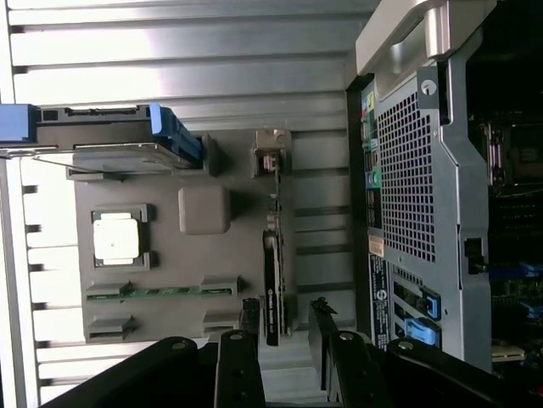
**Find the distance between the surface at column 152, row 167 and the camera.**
It's 280 mm away.

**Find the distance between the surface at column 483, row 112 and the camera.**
It's 329 mm away.

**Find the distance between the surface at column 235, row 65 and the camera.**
It's 342 mm away.

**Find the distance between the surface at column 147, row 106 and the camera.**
It's 186 mm away.

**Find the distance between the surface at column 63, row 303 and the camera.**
It's 343 mm away.

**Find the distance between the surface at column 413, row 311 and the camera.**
It's 278 mm away.

